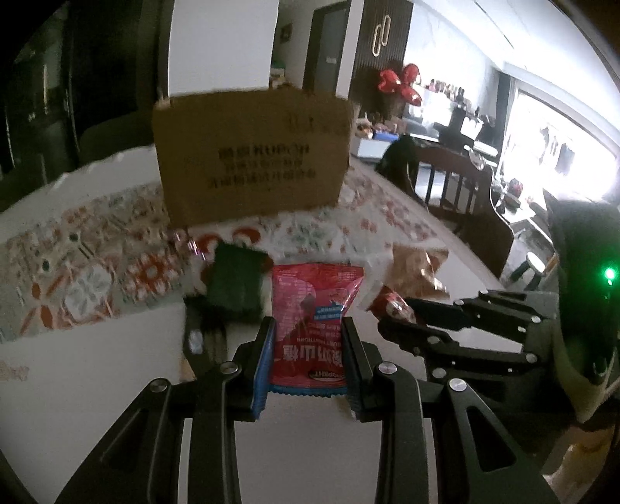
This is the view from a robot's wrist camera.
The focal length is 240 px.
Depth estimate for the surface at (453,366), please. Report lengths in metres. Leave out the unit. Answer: 0.100
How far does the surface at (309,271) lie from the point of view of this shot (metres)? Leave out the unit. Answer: 0.131
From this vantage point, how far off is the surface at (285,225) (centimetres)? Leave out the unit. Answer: 28.9
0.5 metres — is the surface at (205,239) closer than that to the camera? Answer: Yes.
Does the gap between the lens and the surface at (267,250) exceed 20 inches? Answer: No.
